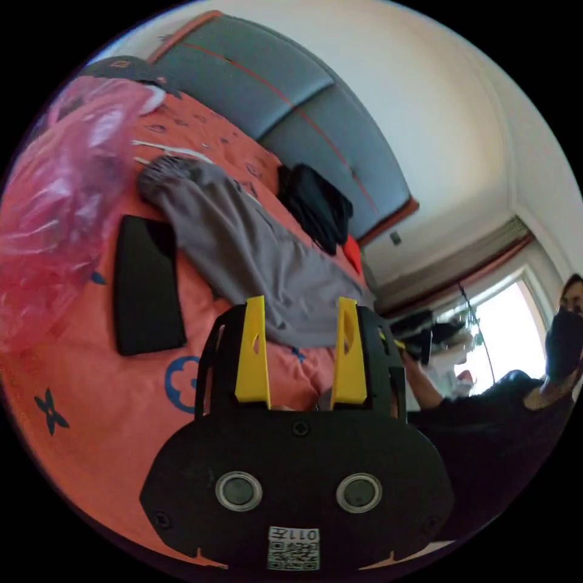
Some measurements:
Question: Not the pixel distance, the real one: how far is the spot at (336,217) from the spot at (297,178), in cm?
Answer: The distance of the spot at (336,217) from the spot at (297,178) is about 27 centimeters.

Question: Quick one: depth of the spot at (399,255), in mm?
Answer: Relative to the camera, the spot at (399,255) sits at a depth of 1863 millimeters.

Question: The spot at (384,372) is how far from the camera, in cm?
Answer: The spot at (384,372) appears at a camera distance of 7 centimeters.

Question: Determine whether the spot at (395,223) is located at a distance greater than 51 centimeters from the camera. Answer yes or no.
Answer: yes

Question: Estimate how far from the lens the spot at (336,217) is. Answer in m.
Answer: From the viewpoint of this photo, the spot at (336,217) is 0.78 meters away.

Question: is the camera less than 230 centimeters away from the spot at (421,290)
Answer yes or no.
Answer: yes

